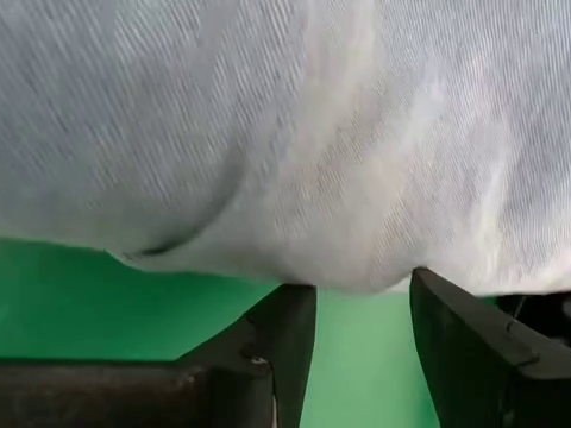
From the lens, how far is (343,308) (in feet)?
0.46

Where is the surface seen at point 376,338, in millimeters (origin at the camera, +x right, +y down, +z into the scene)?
(35, 48, 146)

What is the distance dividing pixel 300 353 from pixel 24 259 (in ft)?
0.23

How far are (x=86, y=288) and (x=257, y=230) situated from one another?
50 millimetres

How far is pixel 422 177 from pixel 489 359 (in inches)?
1.96

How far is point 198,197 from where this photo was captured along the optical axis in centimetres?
8.2

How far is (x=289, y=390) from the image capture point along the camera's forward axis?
7.1cm

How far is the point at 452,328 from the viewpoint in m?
0.07

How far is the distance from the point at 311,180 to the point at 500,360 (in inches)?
2.02

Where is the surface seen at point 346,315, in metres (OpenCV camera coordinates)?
(0.023, 0.037, 0.139)

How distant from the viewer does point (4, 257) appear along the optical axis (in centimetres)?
9.5

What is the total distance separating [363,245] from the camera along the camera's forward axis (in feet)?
0.32

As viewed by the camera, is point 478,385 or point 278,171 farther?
point 278,171

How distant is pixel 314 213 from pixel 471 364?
0.146 ft

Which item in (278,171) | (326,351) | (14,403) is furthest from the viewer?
(326,351)

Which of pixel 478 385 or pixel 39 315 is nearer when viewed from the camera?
pixel 478 385

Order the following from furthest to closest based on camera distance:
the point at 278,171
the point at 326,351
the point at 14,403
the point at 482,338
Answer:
the point at 326,351
the point at 278,171
the point at 482,338
the point at 14,403

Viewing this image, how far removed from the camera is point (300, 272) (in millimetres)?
95

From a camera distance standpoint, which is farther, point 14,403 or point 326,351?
point 326,351

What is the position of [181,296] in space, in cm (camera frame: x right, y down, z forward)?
(-3.0, 2.4, 11.3)

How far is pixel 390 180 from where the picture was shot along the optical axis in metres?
0.09

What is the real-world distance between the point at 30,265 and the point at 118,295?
0.83 inches

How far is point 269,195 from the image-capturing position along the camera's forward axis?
3.35 inches
